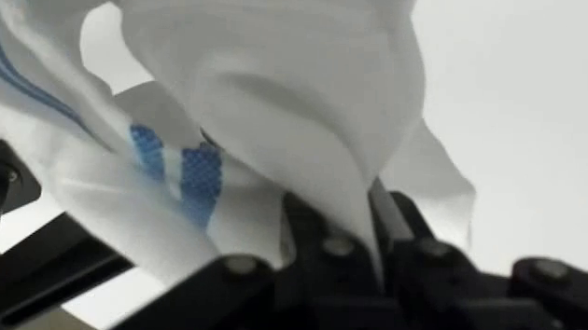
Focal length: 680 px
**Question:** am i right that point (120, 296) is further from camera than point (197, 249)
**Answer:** yes

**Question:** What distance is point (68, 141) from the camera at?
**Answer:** 0.175 meters

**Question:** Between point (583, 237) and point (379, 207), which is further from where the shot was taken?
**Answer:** point (583, 237)

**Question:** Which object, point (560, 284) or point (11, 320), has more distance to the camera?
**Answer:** point (11, 320)

